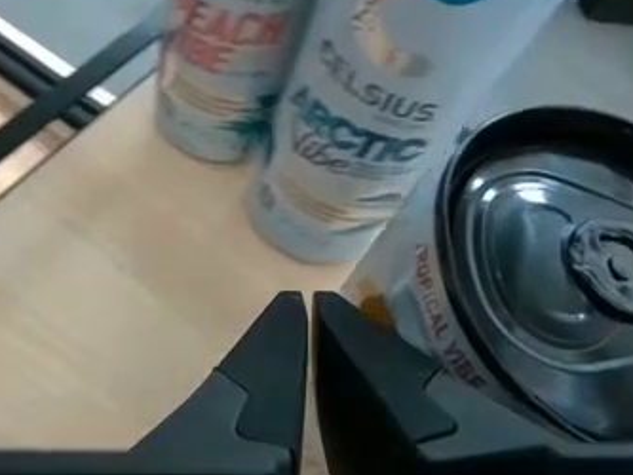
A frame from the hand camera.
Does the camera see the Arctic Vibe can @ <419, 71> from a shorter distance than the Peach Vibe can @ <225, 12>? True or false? True.
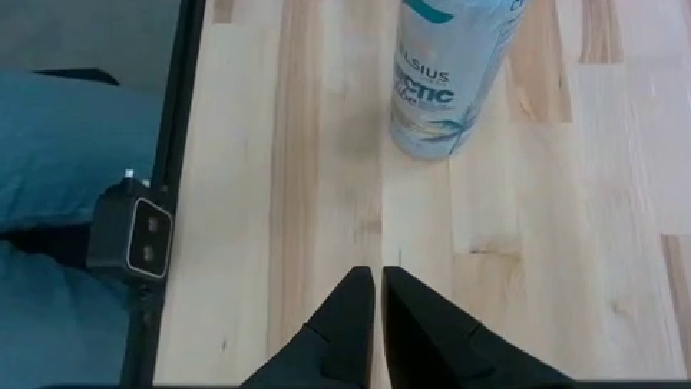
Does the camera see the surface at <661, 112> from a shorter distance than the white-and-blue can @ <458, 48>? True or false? False.
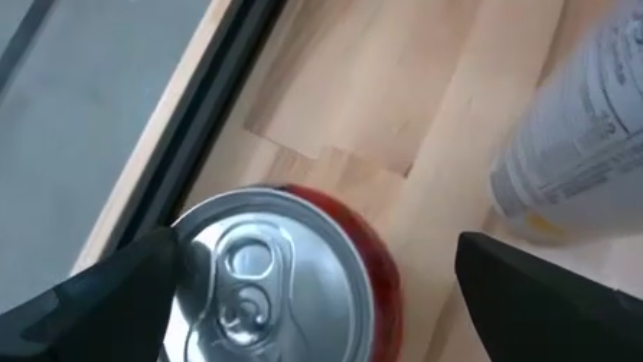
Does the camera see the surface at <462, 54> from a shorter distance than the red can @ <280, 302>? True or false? False.
